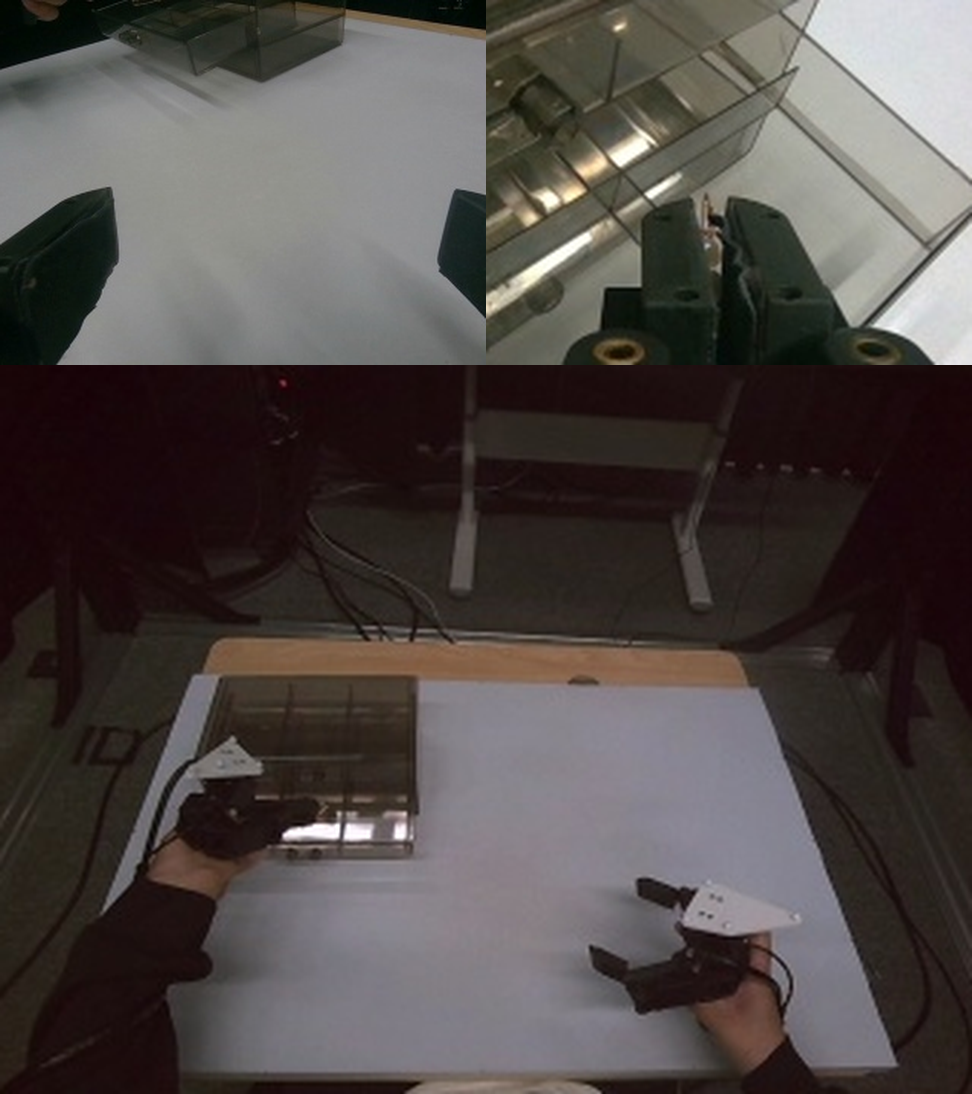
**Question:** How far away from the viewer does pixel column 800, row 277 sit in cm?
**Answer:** About 8.5 centimetres

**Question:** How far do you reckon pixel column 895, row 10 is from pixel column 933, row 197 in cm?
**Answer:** About 18.2 centimetres

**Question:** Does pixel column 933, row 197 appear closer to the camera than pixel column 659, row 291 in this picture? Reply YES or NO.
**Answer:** NO

